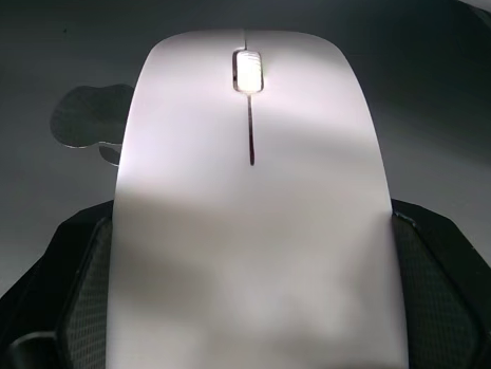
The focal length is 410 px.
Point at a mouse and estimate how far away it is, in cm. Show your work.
Position in the image: (255, 311)
Endpoints: (113, 228), (391, 228)
Size in pixels = 391 - 113 = 278 px
Actual size ≈ 5.1 cm
Distance = focal length * actual size / size in pixels = 410 * 5.1 / 278 = 7.5 cm
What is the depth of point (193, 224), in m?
0.075
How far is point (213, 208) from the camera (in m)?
0.076
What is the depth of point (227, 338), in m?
0.069
